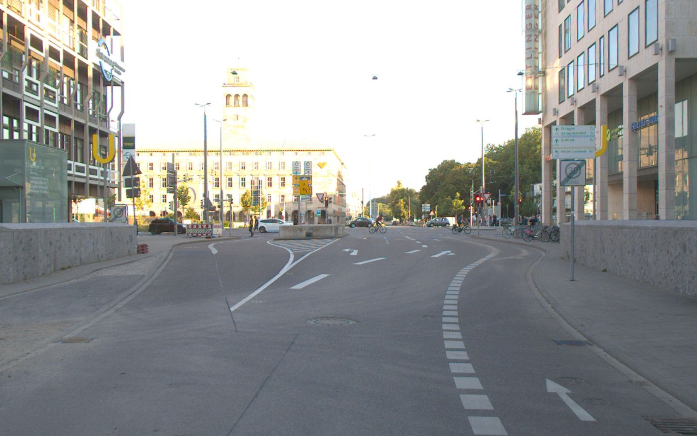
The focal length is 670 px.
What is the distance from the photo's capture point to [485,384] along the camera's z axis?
6.54 meters

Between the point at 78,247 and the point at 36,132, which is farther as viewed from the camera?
the point at 36,132

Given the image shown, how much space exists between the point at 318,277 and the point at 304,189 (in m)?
27.8

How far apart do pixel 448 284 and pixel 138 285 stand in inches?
288

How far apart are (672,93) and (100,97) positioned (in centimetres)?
3957

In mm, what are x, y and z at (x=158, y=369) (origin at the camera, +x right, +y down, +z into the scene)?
(-2059, 1559, 7360)

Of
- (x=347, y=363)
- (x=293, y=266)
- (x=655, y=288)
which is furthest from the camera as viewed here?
(x=293, y=266)

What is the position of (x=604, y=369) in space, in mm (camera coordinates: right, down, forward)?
(2772, 1559, 7191)

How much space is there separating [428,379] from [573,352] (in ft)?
8.10

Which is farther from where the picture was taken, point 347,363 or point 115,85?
point 115,85

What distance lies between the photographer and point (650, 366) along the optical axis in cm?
717

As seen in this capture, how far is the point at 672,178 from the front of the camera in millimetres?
33698

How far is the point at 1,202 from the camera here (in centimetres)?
2580

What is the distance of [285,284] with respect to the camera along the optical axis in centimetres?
1535

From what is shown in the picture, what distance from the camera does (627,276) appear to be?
1617 cm

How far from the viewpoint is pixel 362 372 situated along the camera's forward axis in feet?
23.3

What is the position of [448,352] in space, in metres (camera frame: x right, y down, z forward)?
(1.21, 1.55, 8.11)

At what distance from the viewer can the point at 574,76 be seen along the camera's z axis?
4963 cm

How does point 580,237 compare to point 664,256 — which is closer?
point 664,256

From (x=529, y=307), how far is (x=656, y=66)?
2850cm

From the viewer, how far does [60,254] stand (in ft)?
61.9

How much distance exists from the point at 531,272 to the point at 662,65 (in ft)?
69.4

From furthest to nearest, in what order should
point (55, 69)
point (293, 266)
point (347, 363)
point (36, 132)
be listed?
1. point (55, 69)
2. point (36, 132)
3. point (293, 266)
4. point (347, 363)
